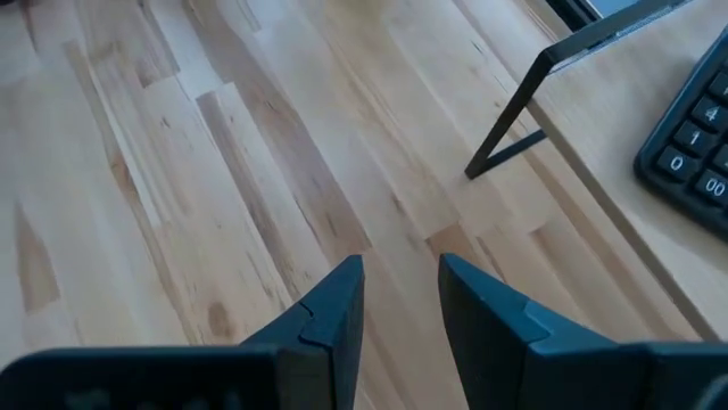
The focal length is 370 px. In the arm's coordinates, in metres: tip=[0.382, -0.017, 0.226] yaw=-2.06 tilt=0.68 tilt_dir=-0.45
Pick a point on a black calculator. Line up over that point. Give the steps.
Black calculator: pixel (680, 163)
Going straight down, the gripper lands at: (391, 308)
Gap right in the image ≈ 0.155 m
Gap up in the image ≈ 0.069 m
Image right, in the arm's axes = (cos(yaw), sin(yaw)) = (cos(-2.06), sin(-2.06)) = (-0.470, -0.883)
Image up, in the arm's axes = (-sin(yaw), cos(yaw)) = (0.883, -0.470)
Move = gap right · image right + gap up · image up = 0.155 · (-0.470, -0.883) + 0.069 · (0.883, -0.470) = (-0.012, -0.169) m
New position = tip + move = (0.382, -0.017) + (-0.012, -0.169) = (0.370, -0.186) m
Distance to move = √((-0.012)² + (-0.169)²) = 0.169 m
Lined up to begin with (within 0.02 m)? 0.169 ≥ 0.02, so no
